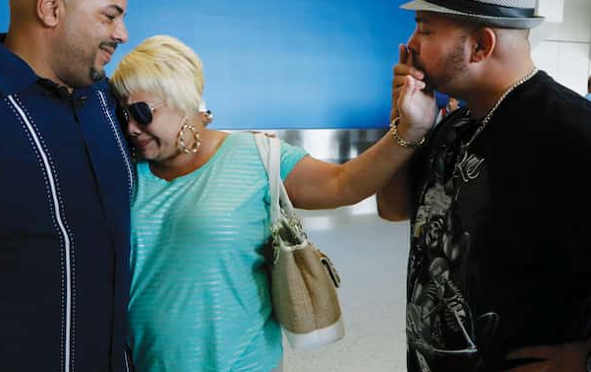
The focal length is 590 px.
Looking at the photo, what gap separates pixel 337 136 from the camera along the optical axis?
10196 mm

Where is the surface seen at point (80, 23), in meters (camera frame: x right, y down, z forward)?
(-0.47, -0.35, 1.28)

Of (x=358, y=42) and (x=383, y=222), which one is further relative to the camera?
(x=358, y=42)

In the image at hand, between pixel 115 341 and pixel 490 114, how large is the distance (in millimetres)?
965

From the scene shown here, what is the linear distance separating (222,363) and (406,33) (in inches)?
396

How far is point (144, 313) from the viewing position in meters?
1.41

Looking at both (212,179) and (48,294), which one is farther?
(212,179)

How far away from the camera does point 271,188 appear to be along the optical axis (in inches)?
58.3

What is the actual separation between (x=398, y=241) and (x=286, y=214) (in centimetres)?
461

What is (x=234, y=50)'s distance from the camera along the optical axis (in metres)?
9.59

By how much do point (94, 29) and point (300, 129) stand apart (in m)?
8.68

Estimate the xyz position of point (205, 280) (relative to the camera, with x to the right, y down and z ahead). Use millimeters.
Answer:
(-214, 224, 1391)

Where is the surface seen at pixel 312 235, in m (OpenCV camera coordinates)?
(0.17, 0.52, 6.13)

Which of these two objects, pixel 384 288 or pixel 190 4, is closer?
pixel 384 288

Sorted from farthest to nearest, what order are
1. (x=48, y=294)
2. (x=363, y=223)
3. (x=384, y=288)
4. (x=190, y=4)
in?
(x=190, y=4) → (x=363, y=223) → (x=384, y=288) → (x=48, y=294)

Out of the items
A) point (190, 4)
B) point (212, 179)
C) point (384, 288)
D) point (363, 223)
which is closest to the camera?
point (212, 179)

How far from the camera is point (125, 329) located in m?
1.38

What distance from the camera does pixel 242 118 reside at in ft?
32.0

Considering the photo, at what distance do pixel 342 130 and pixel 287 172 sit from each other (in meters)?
8.75

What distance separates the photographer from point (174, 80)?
1428 mm

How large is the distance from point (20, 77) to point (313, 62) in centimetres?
912

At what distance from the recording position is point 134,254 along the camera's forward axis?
1.42m

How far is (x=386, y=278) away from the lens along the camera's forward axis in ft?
15.4
